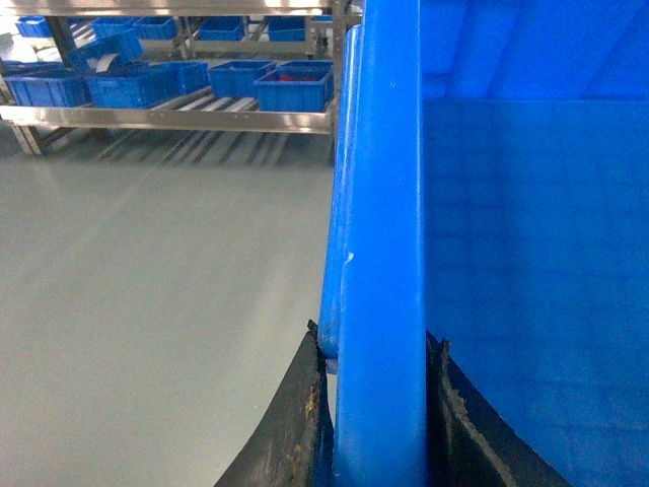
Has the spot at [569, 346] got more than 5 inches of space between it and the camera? Yes.
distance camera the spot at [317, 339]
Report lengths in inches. 3.5 inches.
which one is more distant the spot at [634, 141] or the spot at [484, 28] The spot at [634, 141].
